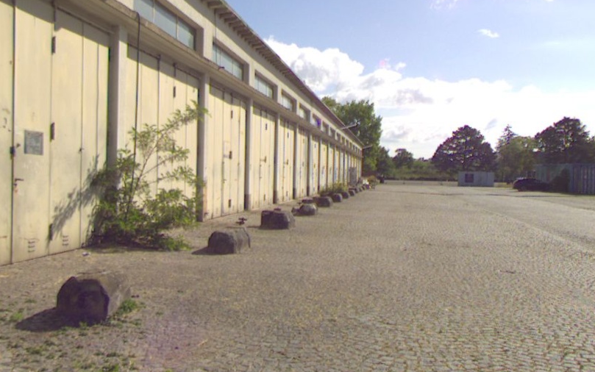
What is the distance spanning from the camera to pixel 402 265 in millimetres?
11508

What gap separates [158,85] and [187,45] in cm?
347

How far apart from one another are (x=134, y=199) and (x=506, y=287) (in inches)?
259

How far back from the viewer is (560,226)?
931 inches

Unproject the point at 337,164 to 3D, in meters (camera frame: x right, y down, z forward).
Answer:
(3.47, -1.86, 64.76)

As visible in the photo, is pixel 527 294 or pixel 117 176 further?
pixel 117 176

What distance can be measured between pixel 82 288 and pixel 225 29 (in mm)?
14928

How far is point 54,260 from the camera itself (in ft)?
33.3

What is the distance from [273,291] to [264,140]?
19.9 metres

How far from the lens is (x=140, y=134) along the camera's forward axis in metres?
12.5

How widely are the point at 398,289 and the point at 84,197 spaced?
5.46 m

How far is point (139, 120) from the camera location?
14.1 m

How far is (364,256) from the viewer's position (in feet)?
40.5

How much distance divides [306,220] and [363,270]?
415 inches

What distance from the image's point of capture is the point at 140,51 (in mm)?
14121

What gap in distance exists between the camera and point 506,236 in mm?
18904

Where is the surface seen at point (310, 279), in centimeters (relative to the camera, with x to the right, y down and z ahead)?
(14, 115, 934)

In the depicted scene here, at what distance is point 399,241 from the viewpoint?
1572cm

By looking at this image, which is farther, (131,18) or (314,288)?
(131,18)

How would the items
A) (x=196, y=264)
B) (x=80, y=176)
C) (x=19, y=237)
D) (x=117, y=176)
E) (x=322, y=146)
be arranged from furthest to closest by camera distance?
1. (x=322, y=146)
2. (x=117, y=176)
3. (x=80, y=176)
4. (x=196, y=264)
5. (x=19, y=237)

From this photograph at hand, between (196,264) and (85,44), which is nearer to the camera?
(196,264)

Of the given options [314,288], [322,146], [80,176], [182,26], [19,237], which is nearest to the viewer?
[314,288]

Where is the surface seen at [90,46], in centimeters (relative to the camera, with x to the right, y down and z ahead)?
(-341, -219, 1172)
